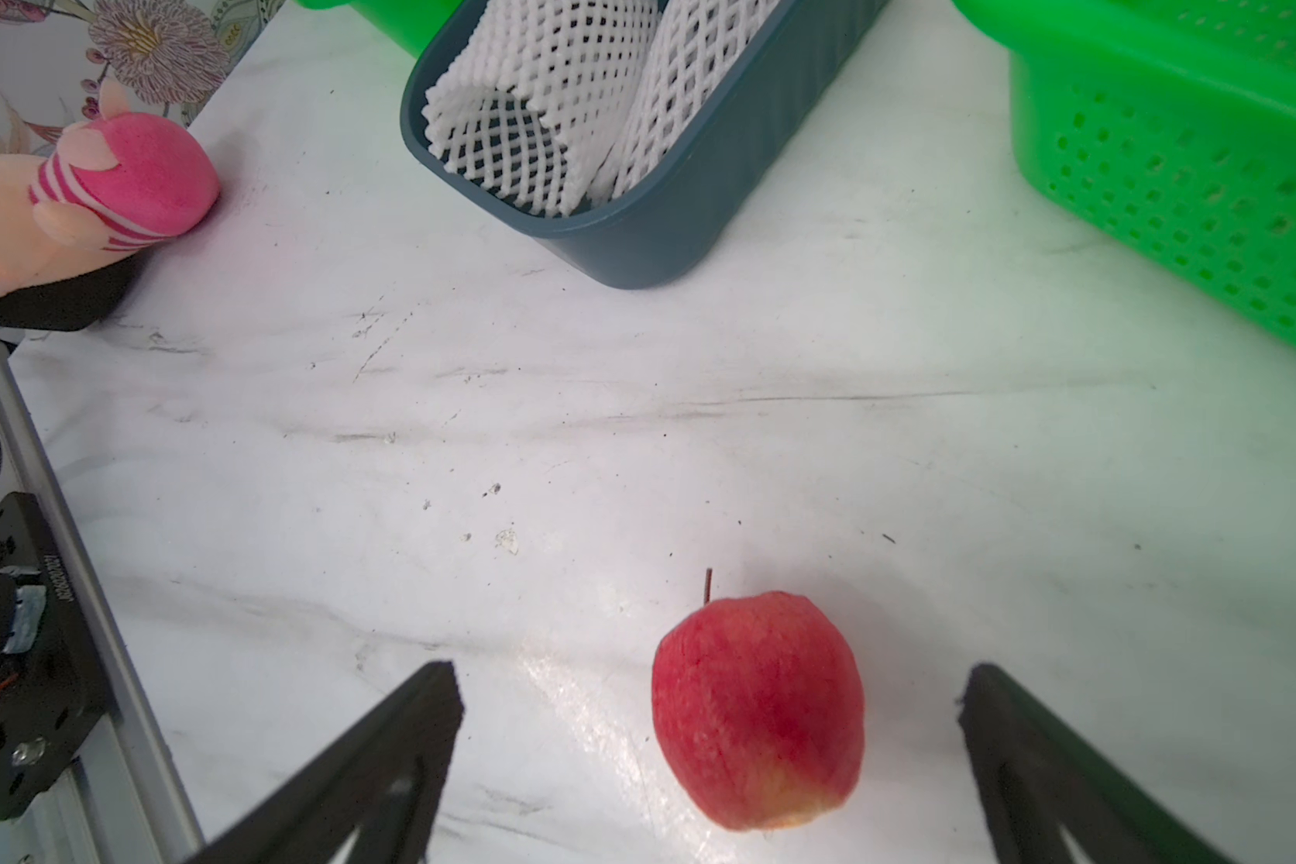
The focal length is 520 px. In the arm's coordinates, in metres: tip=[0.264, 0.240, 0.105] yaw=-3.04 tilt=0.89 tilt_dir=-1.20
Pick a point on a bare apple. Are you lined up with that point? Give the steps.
Bare apple: at (758, 734)
Where the gripper would land if lowered straight down: (760, 686)
Gap right in the image: about -0.001 m
Gap up in the image: about -0.010 m
Image right, in the arm's axes = (cos(yaw), sin(yaw)) = (cos(-3.04), sin(-3.04)) = (-0.995, -0.101)
Image up, in the arm's axes = (-sin(yaw), cos(yaw)) = (0.101, -0.995)
Move = gap right * image right + gap up * image up = -0.001 * (-0.995, -0.101) + (-0.010) * (0.101, -0.995) = (0.000, 0.010) m
Target = tip + move = (0.264, 0.240) + (0.000, 0.010) = (0.264, 0.250) m
Length of the move = sqrt(0.000^2 + 0.010^2) = 0.010 m
Lined up (within 0.02 m)? 0.010 < 0.02, so yes
